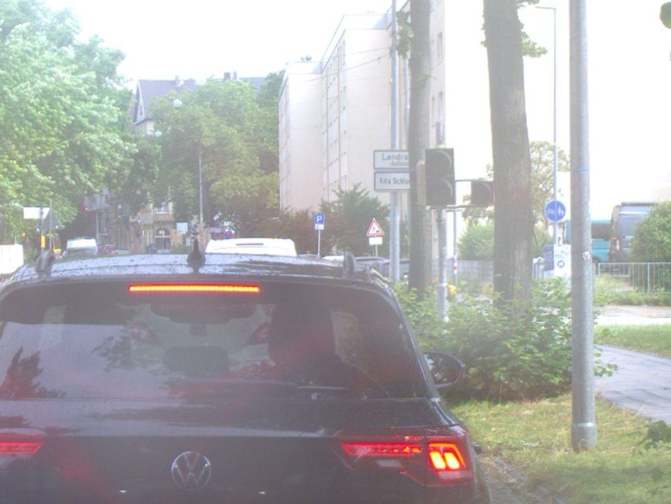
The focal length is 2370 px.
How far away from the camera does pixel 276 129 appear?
41012mm

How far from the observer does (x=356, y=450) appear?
644 centimetres

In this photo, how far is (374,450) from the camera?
641 cm

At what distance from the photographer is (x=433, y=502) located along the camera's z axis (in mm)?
6467

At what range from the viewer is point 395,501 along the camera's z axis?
6.36 m

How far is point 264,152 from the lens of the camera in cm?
4124

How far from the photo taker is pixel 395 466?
6398 millimetres

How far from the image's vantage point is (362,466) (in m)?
6.47
